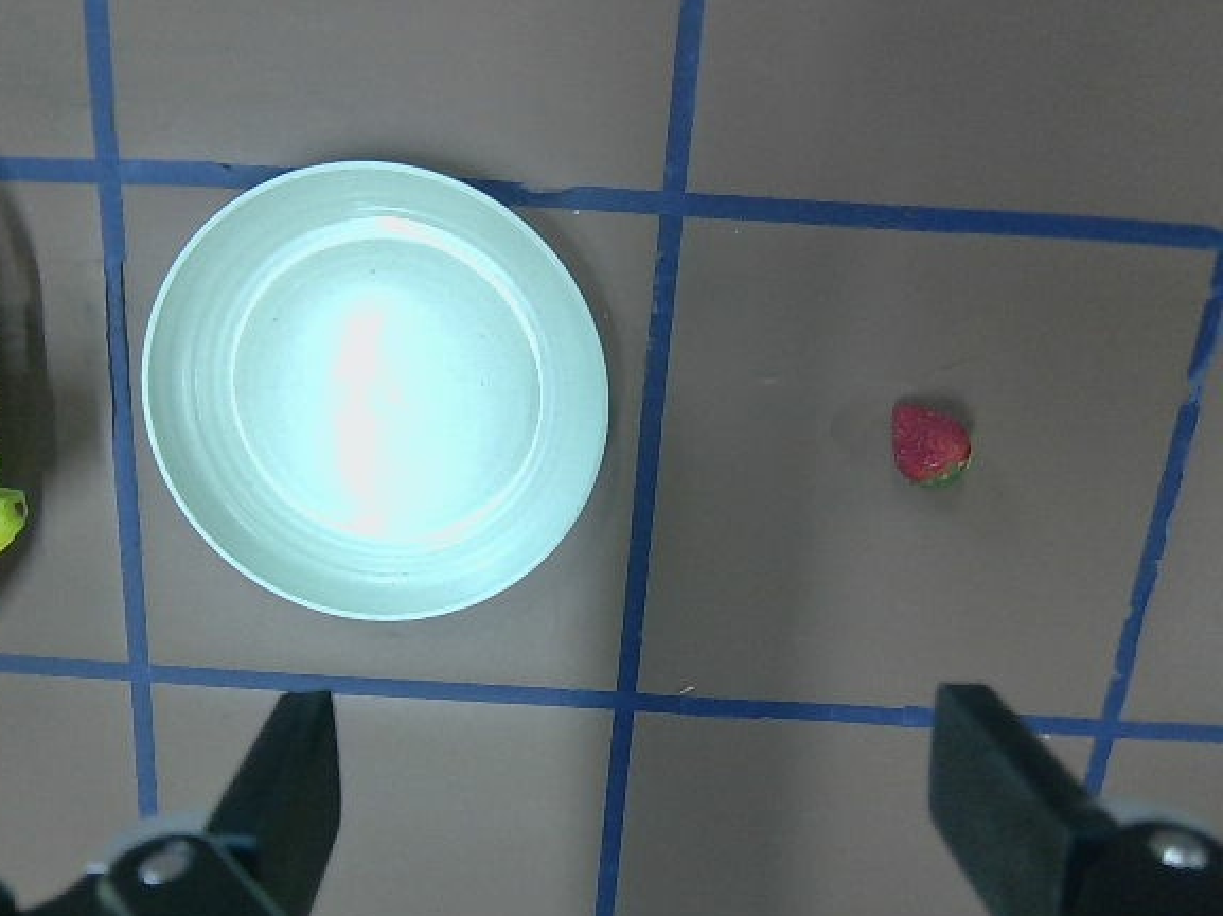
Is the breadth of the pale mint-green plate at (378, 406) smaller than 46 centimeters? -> Yep.
